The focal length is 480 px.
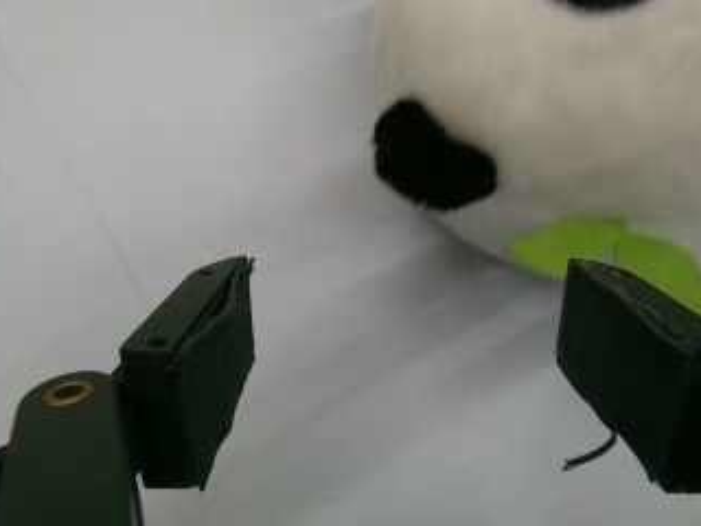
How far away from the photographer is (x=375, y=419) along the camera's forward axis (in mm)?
152

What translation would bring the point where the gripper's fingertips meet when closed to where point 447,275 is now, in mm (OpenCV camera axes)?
(24, -3, 67)

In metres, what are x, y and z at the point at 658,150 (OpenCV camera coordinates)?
(0.074, -0.027, 0.111)

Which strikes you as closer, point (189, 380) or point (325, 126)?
point (189, 380)

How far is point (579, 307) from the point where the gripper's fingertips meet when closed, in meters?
0.038

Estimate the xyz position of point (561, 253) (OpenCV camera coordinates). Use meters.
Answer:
(0.058, -0.003, 0.127)

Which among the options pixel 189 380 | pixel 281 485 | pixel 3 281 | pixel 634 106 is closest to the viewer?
pixel 189 380

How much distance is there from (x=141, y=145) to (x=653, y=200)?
19.0 cm

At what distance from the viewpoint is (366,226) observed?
189mm

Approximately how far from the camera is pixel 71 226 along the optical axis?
0.182 m

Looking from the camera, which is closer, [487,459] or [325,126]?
[487,459]

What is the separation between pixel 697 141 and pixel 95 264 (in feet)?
0.621

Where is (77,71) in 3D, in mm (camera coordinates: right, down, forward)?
(-128, -90, 226)

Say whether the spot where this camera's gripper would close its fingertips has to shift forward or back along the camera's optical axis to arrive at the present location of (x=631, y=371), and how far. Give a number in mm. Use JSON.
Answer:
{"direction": "back", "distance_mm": 36}

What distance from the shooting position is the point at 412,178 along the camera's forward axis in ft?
0.412

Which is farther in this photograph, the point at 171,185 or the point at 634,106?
the point at 171,185

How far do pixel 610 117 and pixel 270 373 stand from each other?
12.2cm

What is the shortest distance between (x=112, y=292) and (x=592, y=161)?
0.515 ft

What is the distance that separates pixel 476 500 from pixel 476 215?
0.280 ft

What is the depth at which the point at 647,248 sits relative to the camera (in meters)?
0.126

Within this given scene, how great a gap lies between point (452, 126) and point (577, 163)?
33 millimetres

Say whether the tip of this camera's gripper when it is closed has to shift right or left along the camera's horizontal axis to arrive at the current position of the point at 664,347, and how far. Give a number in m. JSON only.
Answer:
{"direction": "right", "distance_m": 0.034}

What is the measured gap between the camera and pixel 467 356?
6.46 inches

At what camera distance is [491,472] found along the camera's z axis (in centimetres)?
14.5

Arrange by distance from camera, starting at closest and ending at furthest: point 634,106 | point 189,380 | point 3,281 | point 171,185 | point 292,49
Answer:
point 189,380 → point 634,106 → point 3,281 → point 171,185 → point 292,49

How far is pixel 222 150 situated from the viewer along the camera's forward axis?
206mm

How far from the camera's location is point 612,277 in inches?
3.44
